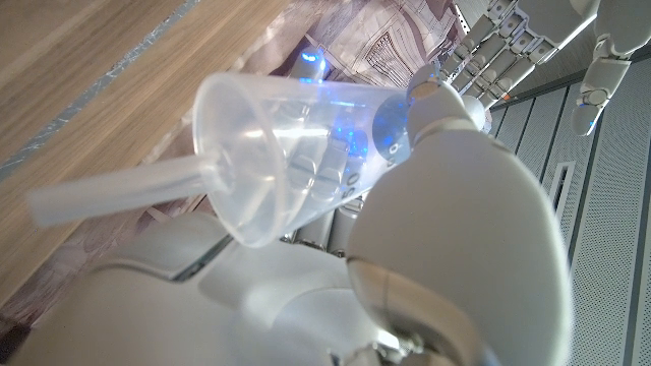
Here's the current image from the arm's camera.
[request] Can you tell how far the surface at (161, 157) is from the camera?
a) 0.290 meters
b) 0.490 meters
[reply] b)
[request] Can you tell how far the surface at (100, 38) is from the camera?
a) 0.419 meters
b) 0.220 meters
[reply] b)
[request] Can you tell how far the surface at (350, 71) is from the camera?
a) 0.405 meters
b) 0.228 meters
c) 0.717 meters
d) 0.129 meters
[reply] c)
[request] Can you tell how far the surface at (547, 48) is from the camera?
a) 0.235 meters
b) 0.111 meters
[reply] a)
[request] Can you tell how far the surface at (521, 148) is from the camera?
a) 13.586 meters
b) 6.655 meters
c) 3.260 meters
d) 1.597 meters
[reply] d)
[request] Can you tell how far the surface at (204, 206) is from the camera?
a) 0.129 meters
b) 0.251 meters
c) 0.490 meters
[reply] c)
